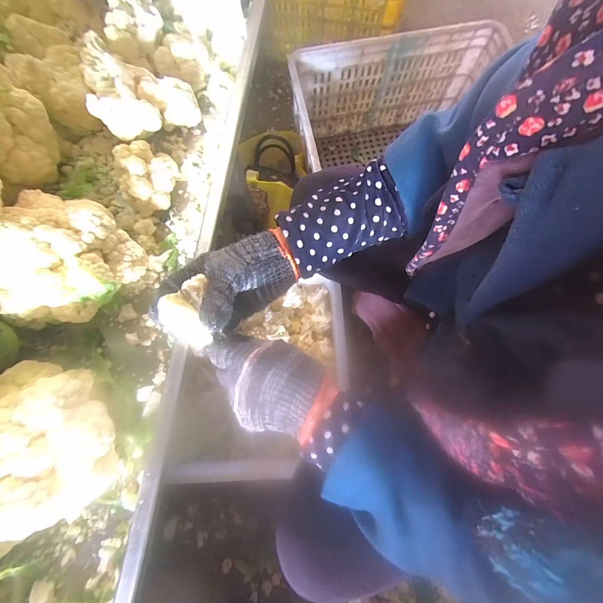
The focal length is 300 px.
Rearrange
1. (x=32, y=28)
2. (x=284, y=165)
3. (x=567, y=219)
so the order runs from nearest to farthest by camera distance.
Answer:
(x=567, y=219) → (x=32, y=28) → (x=284, y=165)

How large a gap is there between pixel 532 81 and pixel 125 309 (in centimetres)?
47.4

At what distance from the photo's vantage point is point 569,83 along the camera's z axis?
12.1cm

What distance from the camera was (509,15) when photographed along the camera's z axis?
1152 mm

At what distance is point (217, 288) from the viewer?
0.904ft

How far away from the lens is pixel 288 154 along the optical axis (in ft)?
2.859

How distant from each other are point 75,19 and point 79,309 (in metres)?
0.554

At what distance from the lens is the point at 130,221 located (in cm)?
45.8

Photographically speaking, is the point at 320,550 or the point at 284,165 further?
the point at 284,165

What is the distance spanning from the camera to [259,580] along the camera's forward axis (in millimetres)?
699

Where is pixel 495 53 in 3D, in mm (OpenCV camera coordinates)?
(494, -634, 770)

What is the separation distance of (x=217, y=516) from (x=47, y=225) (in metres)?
0.729

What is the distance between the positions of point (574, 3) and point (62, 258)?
1.507ft

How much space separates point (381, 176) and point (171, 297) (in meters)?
0.250

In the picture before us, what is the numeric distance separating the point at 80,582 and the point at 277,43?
4.562ft

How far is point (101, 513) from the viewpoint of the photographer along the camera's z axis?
377 millimetres

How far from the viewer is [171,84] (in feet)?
1.445

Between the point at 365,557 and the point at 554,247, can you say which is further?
the point at 365,557

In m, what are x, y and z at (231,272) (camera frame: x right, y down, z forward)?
(-0.065, -0.027, 0.279)

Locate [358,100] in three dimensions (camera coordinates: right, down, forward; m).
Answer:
(0.168, -0.593, 0.892)

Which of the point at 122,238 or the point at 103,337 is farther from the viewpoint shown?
the point at 103,337

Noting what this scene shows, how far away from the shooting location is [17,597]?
0.357 metres

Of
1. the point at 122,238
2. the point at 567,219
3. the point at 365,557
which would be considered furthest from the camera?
the point at 122,238
